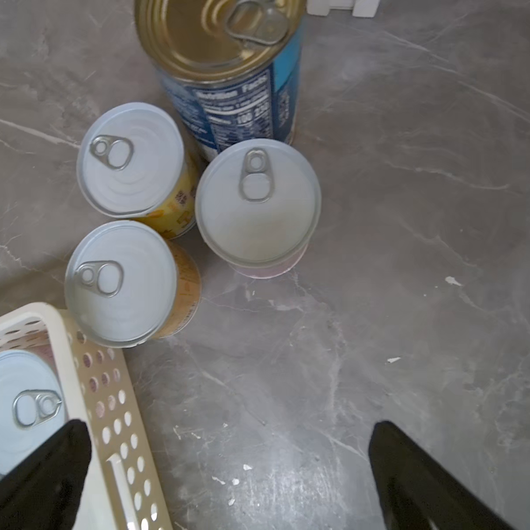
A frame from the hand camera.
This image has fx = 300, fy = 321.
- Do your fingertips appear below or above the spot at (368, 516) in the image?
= Above
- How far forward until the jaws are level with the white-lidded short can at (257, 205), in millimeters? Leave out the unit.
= 118
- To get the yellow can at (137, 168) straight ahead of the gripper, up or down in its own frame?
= up
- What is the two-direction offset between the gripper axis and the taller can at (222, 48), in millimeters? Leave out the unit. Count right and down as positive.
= [-2, -112]
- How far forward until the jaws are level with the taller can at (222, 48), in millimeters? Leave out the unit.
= 113
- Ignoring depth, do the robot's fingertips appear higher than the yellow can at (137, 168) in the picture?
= No
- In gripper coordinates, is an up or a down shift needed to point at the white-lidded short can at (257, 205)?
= up
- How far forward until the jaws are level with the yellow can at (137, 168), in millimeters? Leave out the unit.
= 142
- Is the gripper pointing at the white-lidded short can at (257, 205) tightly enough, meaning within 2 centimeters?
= No
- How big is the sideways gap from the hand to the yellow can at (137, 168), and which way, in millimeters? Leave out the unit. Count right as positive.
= -59
